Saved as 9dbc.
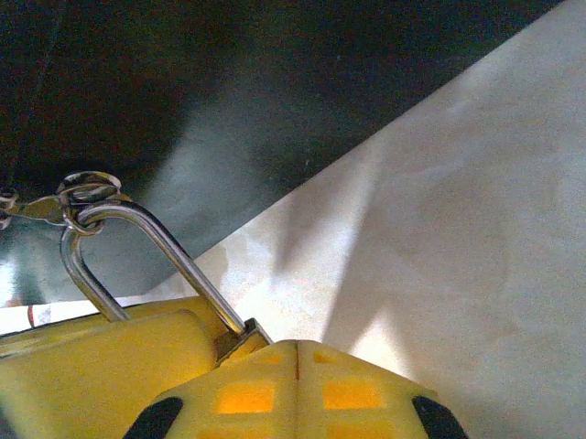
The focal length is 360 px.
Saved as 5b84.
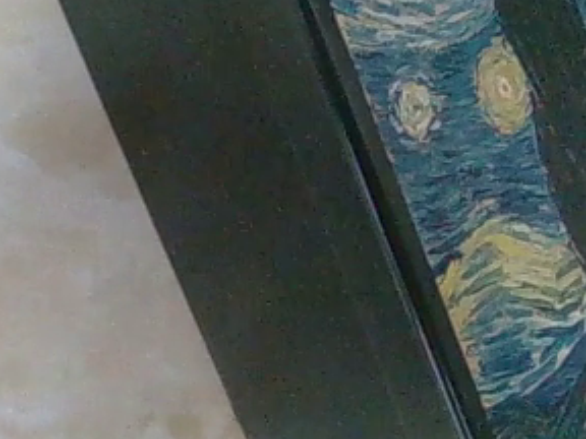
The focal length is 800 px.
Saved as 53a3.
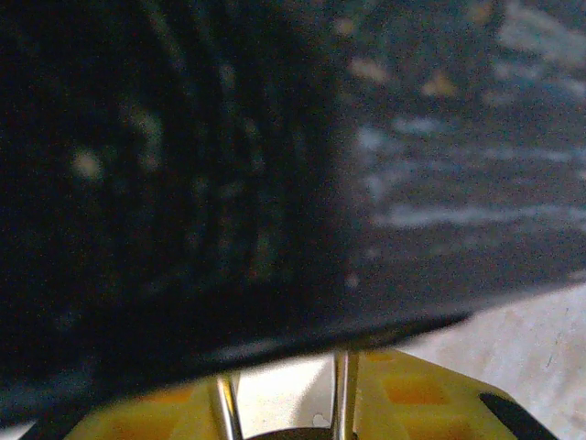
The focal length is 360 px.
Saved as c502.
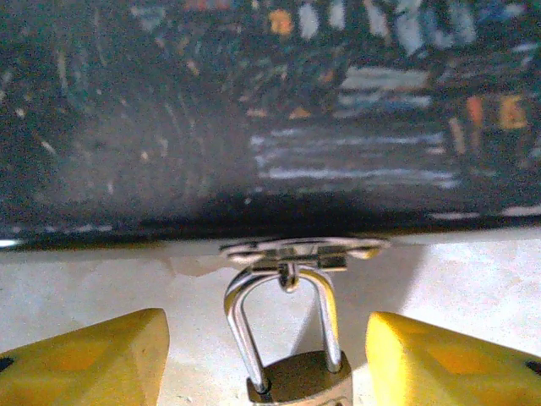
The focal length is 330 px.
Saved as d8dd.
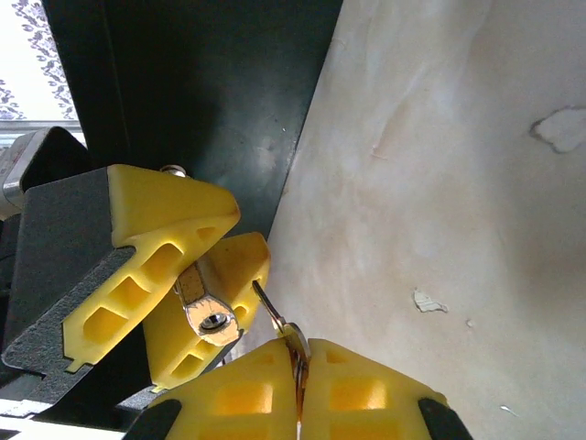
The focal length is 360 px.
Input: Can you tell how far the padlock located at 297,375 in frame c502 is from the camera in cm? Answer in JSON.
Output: {"answer_cm": 9.1}
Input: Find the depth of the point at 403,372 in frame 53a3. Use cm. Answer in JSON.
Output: {"answer_cm": 7.1}
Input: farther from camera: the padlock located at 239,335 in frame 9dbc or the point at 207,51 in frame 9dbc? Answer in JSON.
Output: {"answer": "padlock located at 239,335 in frame 9dbc"}
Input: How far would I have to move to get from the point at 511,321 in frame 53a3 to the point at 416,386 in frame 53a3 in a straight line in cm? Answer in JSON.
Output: {"answer_cm": 15.7}
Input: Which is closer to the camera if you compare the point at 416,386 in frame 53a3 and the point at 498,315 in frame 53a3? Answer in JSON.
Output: {"answer": "point at 416,386 in frame 53a3"}
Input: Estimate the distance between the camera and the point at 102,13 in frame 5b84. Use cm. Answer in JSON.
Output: {"answer_cm": 16.2}
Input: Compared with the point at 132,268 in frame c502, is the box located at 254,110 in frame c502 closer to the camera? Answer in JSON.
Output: {"answer": true}
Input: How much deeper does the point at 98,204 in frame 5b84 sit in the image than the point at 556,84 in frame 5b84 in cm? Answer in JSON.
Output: {"answer_cm": 3.9}
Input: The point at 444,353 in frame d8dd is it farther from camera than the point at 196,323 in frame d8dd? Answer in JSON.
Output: {"answer": false}
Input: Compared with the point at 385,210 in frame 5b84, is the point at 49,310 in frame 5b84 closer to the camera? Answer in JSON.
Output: {"answer": false}
